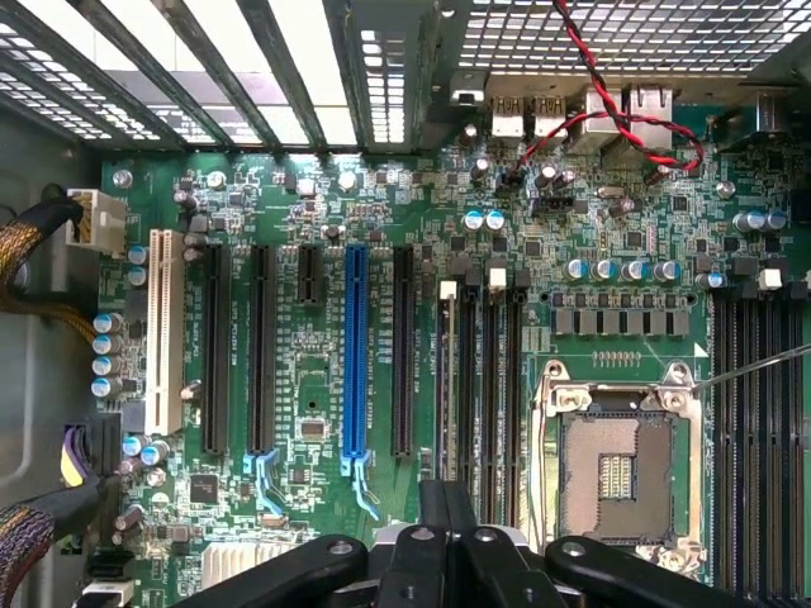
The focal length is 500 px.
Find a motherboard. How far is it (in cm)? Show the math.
Pixel: (342, 329)
Edges: (98, 374), (780, 350)
Apparent size = √((780 - 98)² + (374 - 350)²) = 682 px
Real size ≈ 29.8 cm
Distance from the camera = focal length · real size / apparent size = 500 · 29.8 / 682 = 21.8 cm
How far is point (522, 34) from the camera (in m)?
0.164
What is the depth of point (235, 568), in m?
0.210
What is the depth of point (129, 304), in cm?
21.7
